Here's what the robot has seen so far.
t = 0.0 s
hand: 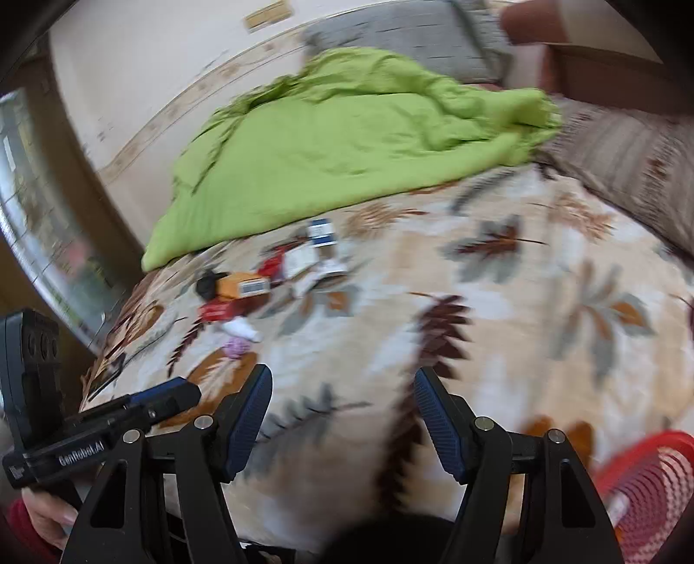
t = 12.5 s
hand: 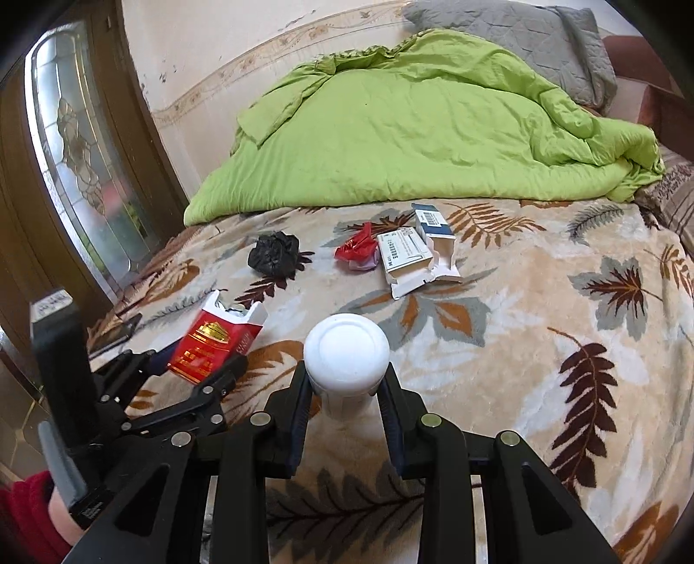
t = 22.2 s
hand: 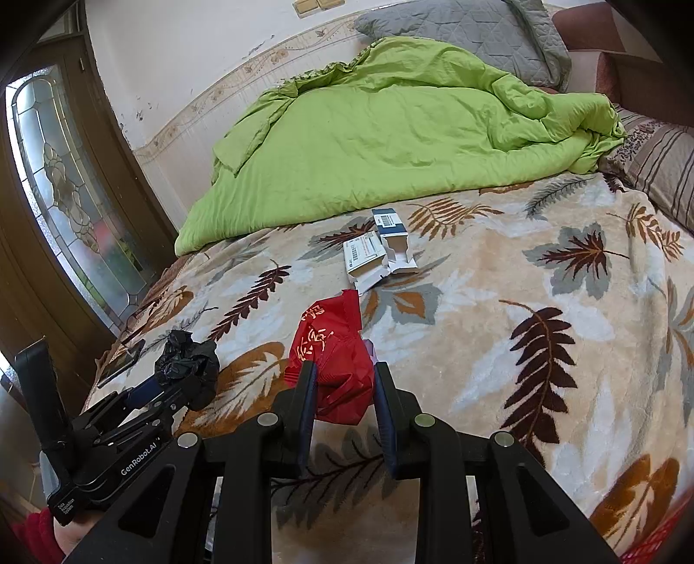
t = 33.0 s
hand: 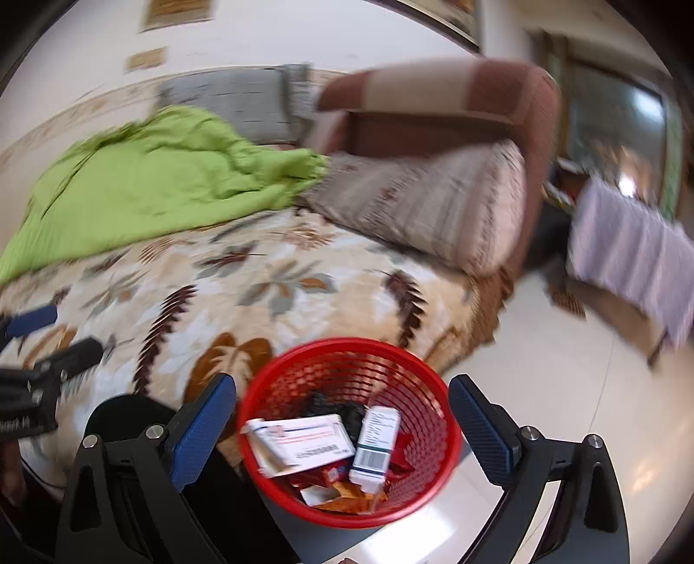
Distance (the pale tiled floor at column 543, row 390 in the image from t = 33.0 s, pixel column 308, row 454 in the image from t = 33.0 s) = 93 cm
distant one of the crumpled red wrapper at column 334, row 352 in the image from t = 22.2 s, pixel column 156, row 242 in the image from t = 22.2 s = pixel column 156, row 242 in the image from t = 22.2 s
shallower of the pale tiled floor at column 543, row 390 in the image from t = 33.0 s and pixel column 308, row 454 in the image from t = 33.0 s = pixel column 308, row 454 in the image from t = 33.0 s
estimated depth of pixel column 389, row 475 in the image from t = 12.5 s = 14 cm
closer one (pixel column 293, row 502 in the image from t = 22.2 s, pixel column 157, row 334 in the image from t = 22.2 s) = pixel column 293, row 502 in the image from t = 22.2 s
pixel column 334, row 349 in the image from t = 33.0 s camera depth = 31 cm
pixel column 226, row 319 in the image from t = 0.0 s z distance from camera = 35 cm
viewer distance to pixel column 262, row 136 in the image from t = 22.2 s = 59 cm
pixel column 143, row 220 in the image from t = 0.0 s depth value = 105 cm
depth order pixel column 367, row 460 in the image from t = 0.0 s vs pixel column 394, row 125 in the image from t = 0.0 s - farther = pixel column 394, row 125 in the image from t = 0.0 s
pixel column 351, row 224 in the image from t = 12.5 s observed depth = 44 cm
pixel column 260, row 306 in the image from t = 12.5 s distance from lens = 22 cm
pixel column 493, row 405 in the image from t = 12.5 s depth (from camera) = 15 cm
